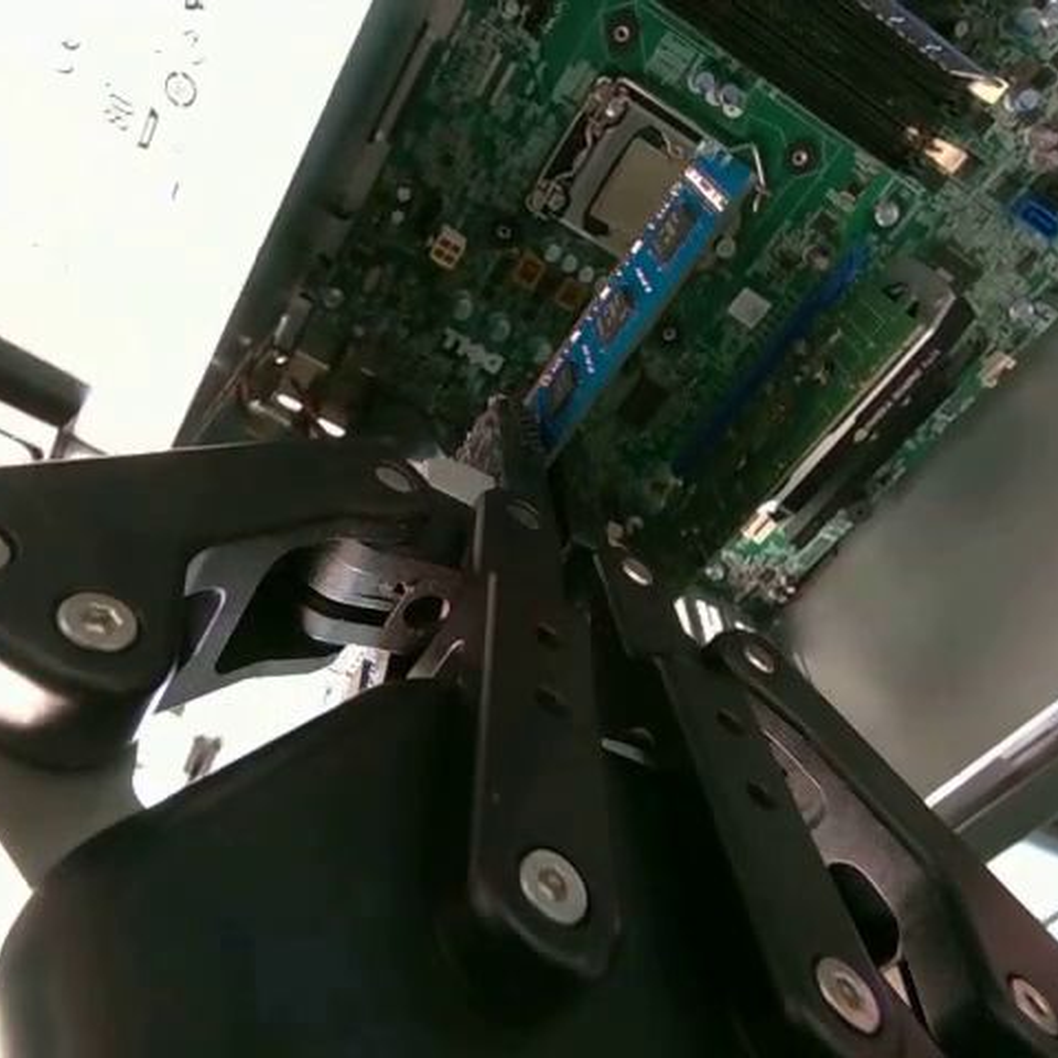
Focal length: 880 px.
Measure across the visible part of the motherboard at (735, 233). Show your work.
True size ≈ 24.7 cm
Edge pixels: (411, 95), (1021, 356)
Apparent size = √((1021 - 411)² + (356 - 95)²) = 663 px
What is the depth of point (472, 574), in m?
0.108
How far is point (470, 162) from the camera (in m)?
0.307
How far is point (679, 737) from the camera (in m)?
0.092
